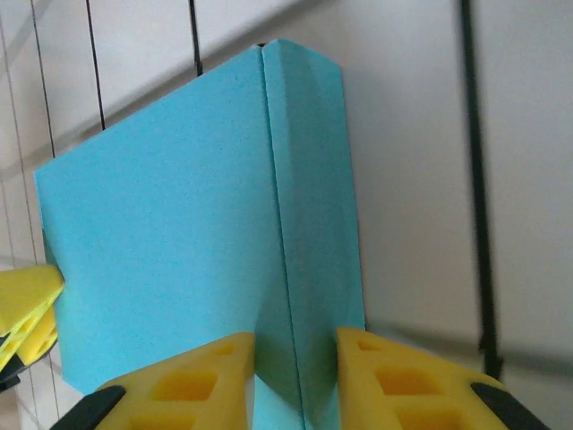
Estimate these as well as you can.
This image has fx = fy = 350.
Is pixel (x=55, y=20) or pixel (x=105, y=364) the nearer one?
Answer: Pixel (x=105, y=364)
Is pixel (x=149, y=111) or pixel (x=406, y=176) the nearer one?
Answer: Pixel (x=406, y=176)
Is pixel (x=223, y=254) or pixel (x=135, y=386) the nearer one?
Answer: Pixel (x=135, y=386)
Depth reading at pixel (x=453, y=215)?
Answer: ~8.5 cm
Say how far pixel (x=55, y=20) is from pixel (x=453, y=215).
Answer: ~28.9 cm
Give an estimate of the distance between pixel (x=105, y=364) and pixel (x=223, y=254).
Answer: ~11.5 cm
